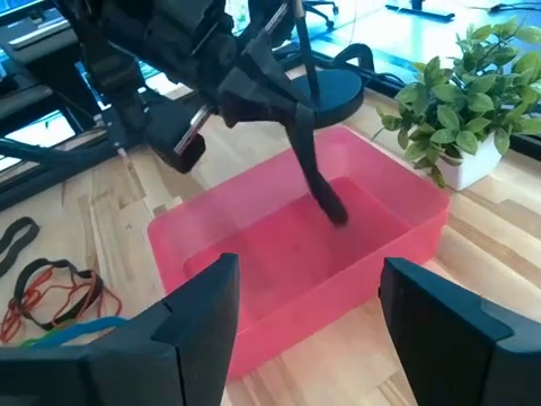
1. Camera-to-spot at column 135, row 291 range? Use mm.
422mm.
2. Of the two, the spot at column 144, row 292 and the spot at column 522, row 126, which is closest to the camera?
The spot at column 522, row 126.
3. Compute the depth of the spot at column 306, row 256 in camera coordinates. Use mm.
391mm.
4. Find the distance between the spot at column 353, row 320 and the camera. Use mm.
324mm.
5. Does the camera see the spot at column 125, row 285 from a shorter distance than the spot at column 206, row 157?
Yes.
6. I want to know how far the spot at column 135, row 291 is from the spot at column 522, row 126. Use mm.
423mm.
